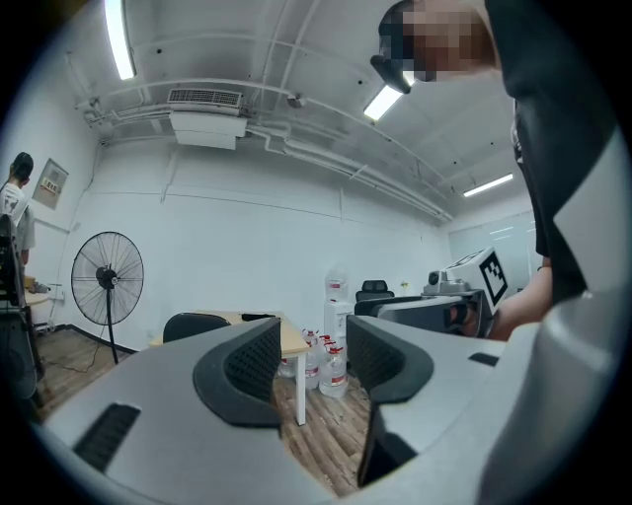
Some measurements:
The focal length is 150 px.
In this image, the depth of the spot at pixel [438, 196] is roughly 3.62 metres.
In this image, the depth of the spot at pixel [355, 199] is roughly 2.70 metres.
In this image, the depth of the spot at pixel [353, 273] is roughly 2.39 metres.
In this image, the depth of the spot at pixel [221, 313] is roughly 1.49 metres.
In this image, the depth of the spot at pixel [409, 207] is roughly 3.47 metres.
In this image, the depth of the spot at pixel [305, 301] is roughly 2.02 metres.
